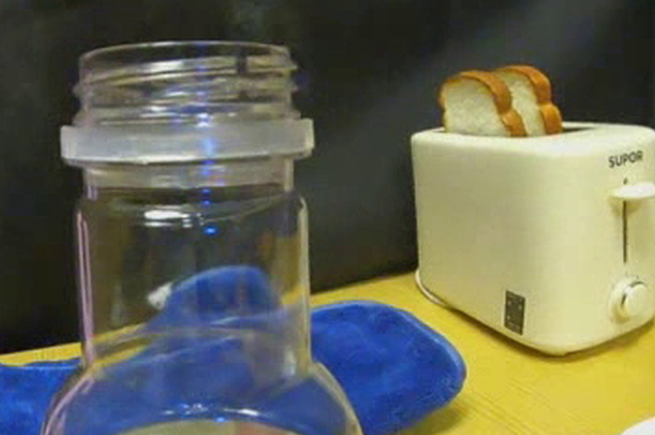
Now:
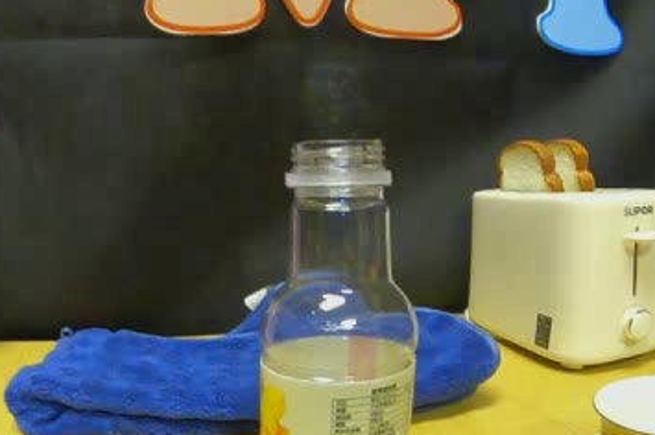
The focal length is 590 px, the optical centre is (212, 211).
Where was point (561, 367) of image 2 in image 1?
[541, 355]
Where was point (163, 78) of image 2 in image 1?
[7, 43]
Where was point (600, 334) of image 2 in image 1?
[586, 313]
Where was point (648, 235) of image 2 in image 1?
[639, 189]
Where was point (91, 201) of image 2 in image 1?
out of view
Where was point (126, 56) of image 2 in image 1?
out of view
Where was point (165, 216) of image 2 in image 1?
[37, 209]
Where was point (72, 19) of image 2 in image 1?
out of view
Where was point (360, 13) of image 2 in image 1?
out of view
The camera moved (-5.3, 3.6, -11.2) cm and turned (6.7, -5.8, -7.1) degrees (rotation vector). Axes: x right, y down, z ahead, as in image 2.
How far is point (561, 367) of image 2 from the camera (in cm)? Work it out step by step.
In image 1: (541, 355)
Lens distortion: too large to triangulate
Depth ≈ 45.1 cm
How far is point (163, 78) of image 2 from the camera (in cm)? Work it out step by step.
In image 1: (7, 43)
Lens distortion: too large to triangulate
Depth ≈ 59.0 cm
